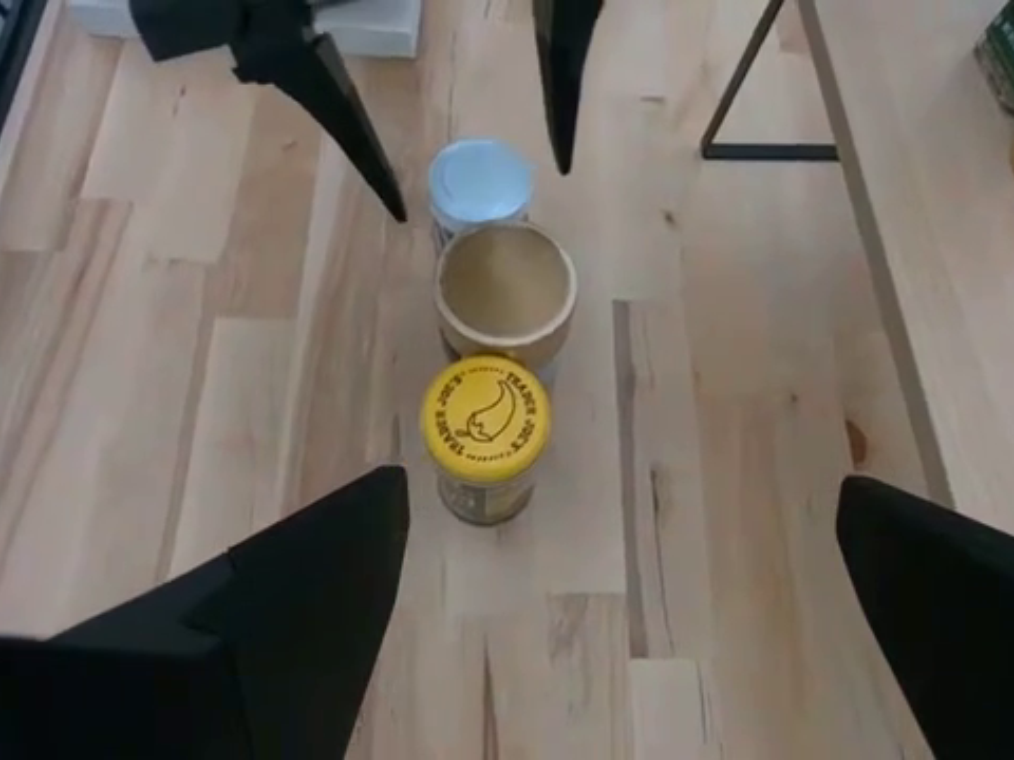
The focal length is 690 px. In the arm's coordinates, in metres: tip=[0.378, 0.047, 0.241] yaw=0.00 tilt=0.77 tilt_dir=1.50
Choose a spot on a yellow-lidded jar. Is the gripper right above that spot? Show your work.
Yellow-lidded jar: pixel (486, 404)
Where the gripper would land: (552, 624)
Error right in the image ≈ -0.031 m
Error up in the image ≈ 0.070 m
Image right, in the arm's axes = (cos(yaw), sin(yaw)) = (cos(0.00), sin(0.00)) = (1.000, 0.000)
Image up, in the arm's axes = (-sin(yaw), cos(yaw)) = (0.000, 1.000)
Move = error right × image right + error up × image up = -0.031 × (1.000, 0.000) + 0.070 × (0.000, 1.000) = (-0.031, 0.070) m
Target = tip + move = (0.378, 0.047) + (-0.031, 0.070) = (0.347, 0.117) m
Length of the move = √((-0.031)² + 0.070²) = 0.077 m
Lined up (within 0.02 m)? 0.077 ≥ 0.02, so no
